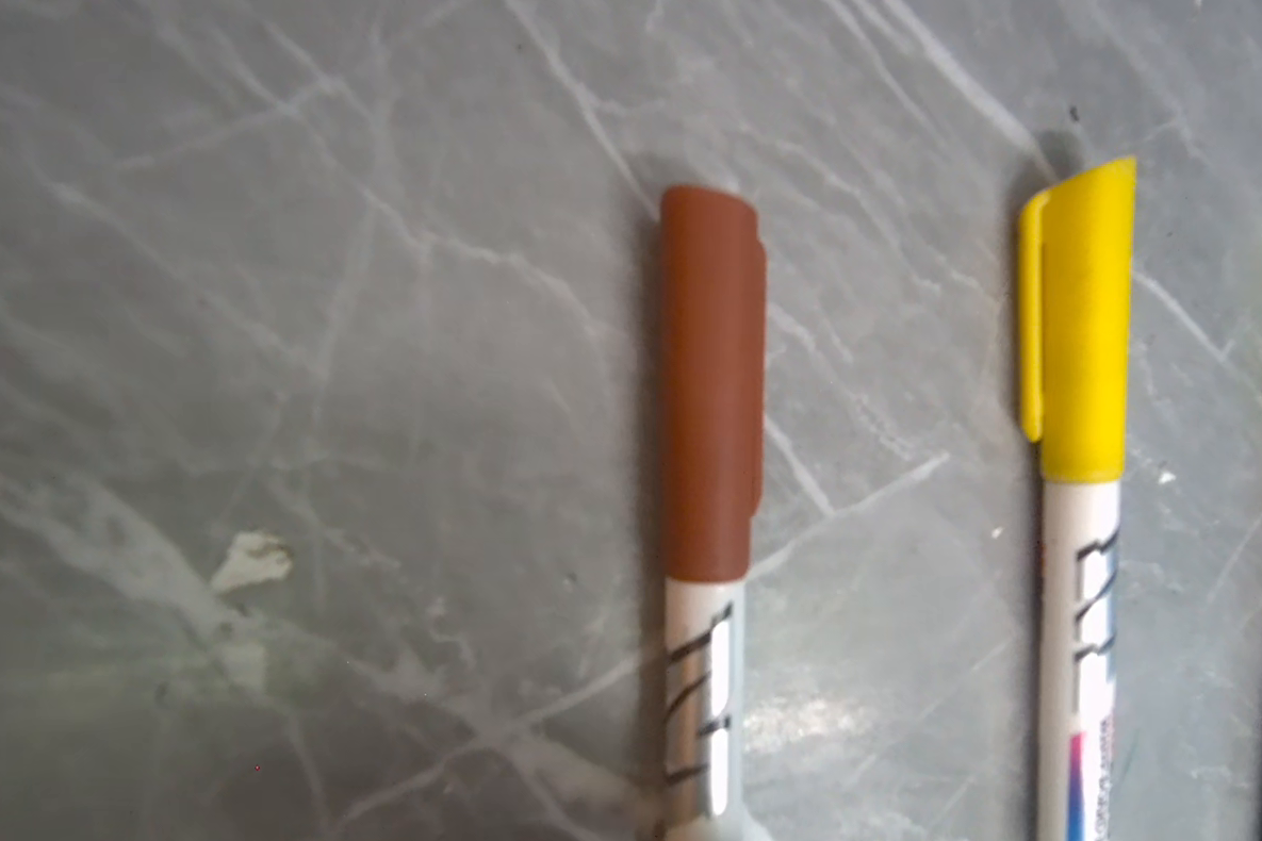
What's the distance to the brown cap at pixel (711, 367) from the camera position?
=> 3.3 inches
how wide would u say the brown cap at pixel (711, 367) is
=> 0.5 inches
